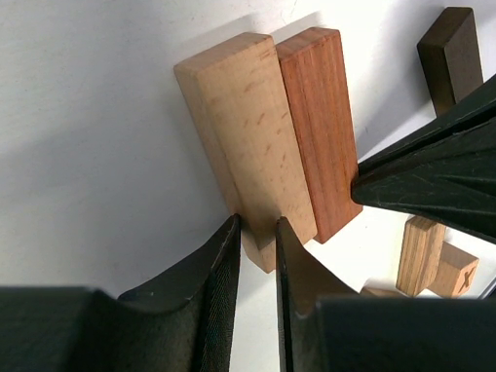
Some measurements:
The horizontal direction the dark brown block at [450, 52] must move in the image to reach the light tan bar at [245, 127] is left.
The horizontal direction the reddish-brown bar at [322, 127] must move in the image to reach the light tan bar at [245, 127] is left.
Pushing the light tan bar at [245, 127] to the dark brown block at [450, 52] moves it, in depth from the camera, farther
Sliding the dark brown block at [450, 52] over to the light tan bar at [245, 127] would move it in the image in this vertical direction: down.
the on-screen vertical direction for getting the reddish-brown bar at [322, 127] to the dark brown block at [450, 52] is up
